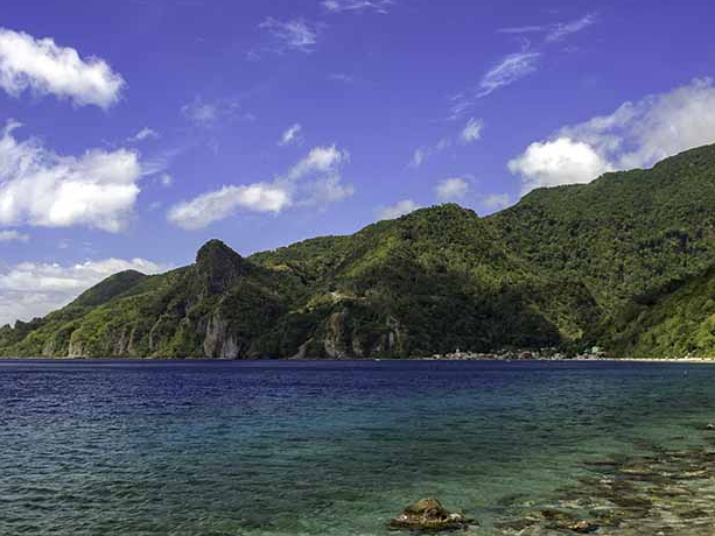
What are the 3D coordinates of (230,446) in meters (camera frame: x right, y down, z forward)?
(-8.60, 12.09, 43.17)

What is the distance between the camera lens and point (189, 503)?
26516 millimetres

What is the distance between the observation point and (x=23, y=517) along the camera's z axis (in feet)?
78.0

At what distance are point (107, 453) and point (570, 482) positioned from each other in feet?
89.1

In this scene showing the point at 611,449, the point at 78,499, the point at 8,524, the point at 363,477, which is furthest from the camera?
the point at 611,449

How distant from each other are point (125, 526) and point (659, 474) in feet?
77.9

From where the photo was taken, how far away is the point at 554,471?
33216 millimetres

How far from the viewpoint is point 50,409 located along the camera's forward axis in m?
72.8

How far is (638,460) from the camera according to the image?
36.0m

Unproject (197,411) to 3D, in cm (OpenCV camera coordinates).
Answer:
(-1762, 1591, 7017)

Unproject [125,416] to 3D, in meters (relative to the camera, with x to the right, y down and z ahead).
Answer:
(-23.83, 15.33, 64.79)

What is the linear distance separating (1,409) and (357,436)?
48.7 meters

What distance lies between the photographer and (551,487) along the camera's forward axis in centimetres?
2918

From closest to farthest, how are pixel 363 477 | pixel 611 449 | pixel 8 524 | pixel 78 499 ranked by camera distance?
pixel 8 524 → pixel 78 499 → pixel 363 477 → pixel 611 449

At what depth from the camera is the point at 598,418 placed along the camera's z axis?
59.9 m

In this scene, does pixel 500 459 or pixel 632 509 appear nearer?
pixel 632 509

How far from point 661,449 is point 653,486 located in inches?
503

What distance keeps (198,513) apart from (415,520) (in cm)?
842

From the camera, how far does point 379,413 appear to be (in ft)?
225

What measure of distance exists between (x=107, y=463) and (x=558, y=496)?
957 inches

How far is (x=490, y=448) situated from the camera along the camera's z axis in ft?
138

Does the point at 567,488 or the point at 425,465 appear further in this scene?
the point at 425,465

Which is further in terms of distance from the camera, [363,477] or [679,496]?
[363,477]
